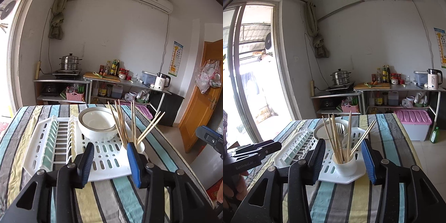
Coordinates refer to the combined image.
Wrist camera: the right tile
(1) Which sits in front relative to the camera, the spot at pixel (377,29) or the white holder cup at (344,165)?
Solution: The white holder cup at (344,165)
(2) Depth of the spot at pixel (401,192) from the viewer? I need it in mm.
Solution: 175 millimetres
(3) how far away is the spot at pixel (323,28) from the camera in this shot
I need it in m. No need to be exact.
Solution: 1.43 metres
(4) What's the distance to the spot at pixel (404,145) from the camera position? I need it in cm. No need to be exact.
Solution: 33 centimetres
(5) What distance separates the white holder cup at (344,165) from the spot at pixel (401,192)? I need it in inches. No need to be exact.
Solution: 7 inches
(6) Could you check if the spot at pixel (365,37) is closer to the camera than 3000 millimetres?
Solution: Yes
